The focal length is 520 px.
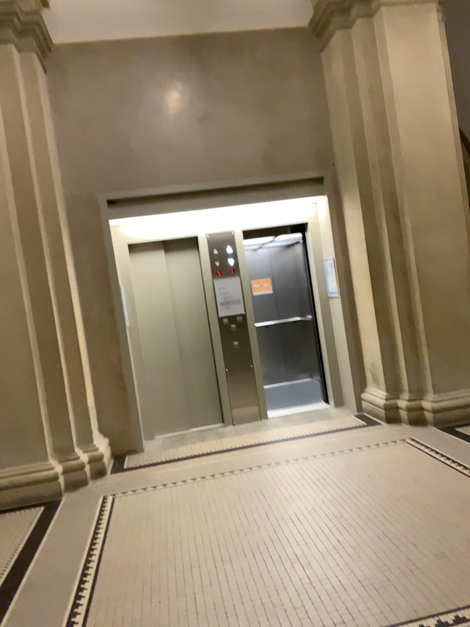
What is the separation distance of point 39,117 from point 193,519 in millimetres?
3727

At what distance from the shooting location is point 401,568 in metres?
2.59

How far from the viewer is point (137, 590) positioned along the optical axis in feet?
8.73

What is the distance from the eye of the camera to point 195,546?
10.2 ft

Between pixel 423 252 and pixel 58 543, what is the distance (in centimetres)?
390

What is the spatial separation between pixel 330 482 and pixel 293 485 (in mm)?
269

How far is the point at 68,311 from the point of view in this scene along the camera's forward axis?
4832 millimetres

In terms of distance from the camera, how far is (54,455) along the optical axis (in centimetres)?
461

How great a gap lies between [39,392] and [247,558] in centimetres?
251

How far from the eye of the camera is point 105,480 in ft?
14.6

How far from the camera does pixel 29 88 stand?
4.72 meters

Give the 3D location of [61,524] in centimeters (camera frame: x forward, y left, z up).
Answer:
(369, 122, -154)

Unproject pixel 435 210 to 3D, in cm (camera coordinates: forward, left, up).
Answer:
(493, -191, 91)

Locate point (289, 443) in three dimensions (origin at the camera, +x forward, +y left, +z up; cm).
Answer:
(488, -51, -128)

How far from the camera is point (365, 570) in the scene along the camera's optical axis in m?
2.60

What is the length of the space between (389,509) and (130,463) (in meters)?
2.56

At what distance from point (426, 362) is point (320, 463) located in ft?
4.92

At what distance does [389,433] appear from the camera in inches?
182
